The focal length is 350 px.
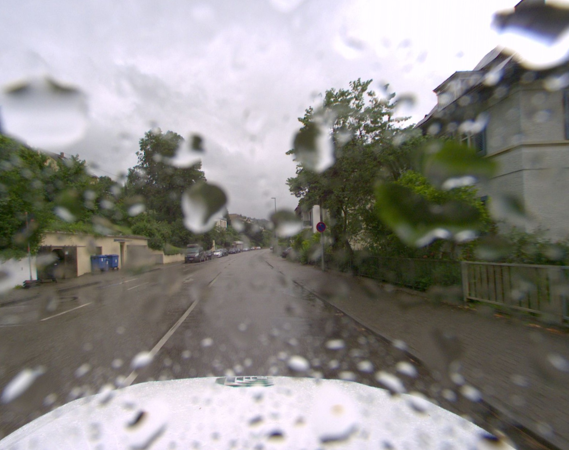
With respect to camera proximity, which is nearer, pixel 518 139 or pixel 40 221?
pixel 518 139

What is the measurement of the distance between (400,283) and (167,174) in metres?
52.5

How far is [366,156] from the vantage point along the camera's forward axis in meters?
11.6

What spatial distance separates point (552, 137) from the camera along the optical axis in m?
12.2

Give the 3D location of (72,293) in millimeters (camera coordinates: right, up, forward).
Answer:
(-9042, -2849, 13747)

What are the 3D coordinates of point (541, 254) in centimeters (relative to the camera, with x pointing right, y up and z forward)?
(531, -65, 818)

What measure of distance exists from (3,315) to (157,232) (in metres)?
27.5

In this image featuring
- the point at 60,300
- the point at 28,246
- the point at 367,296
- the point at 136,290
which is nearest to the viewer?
the point at 367,296

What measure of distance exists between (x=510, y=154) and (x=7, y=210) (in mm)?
19666

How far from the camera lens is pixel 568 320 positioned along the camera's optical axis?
641 centimetres

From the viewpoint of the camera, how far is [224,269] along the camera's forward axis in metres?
24.9

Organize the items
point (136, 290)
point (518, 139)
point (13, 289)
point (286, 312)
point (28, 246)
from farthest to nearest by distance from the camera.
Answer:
point (28, 246)
point (13, 289)
point (136, 290)
point (518, 139)
point (286, 312)

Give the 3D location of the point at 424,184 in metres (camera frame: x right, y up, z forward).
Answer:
(3.63, 1.03, 10.06)

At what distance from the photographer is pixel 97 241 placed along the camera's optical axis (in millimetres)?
27386

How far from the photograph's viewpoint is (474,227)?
9.96 m

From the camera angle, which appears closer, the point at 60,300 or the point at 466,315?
the point at 466,315

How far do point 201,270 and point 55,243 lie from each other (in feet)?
33.0

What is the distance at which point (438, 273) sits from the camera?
9322mm

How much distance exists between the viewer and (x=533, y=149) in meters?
12.1

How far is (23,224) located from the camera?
587 inches

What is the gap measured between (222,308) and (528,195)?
10.0 m

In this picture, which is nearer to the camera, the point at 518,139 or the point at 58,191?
the point at 518,139

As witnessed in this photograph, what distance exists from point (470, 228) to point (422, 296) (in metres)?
2.27
